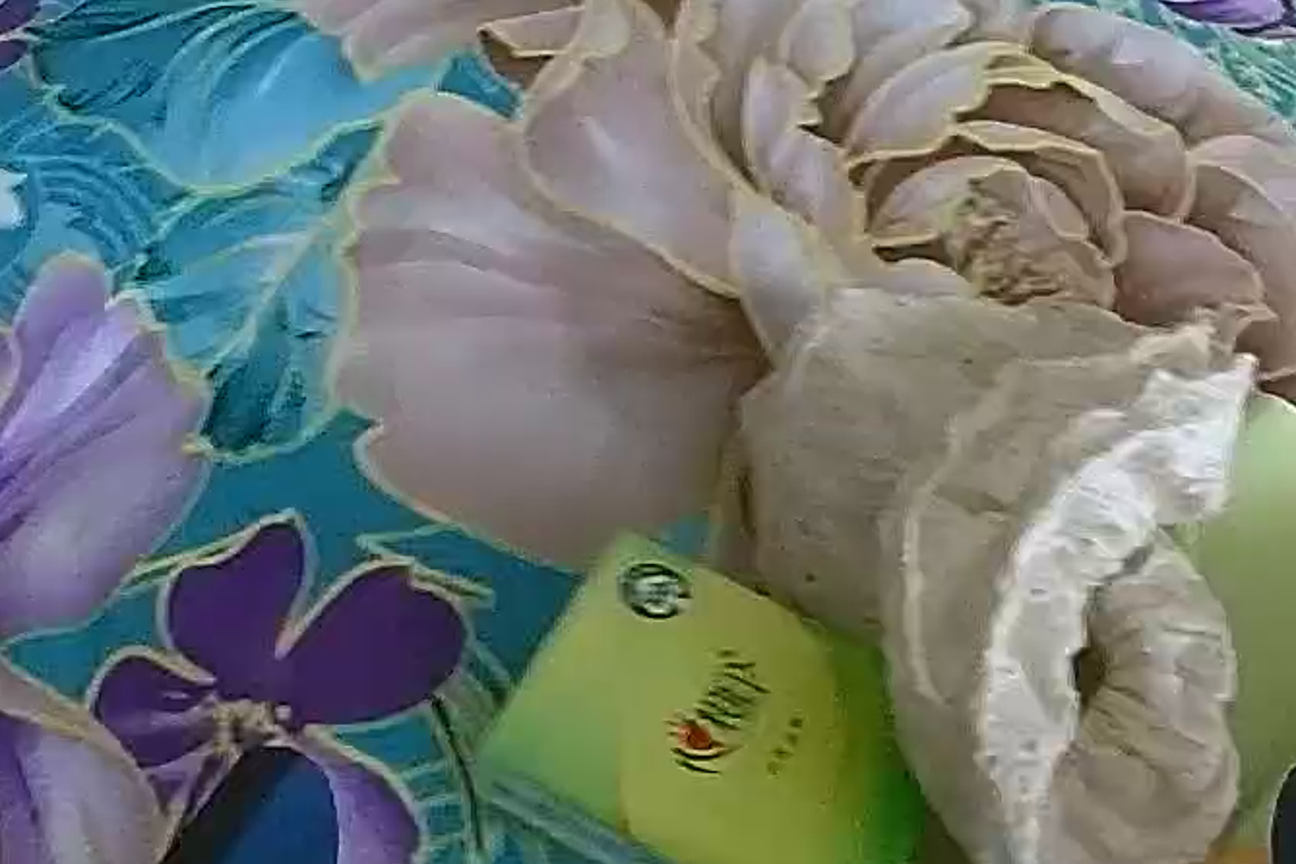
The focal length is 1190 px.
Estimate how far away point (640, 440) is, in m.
0.219
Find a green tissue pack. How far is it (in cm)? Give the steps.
Location: (709, 744)
Endpoints: (537, 656), (913, 847)
Size in pixels = √((913 − 537)² + (847 − 656)²) = 422 px
Actual size ≈ 6.1 cm
Distance from the camera = focal length × actual size / size in pixels = 1190 × 6.1 / 422 = 17.2 cm
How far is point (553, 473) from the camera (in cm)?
21.1
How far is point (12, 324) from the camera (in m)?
0.204
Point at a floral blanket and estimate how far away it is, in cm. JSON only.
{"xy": [161, 343], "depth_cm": 21.1}
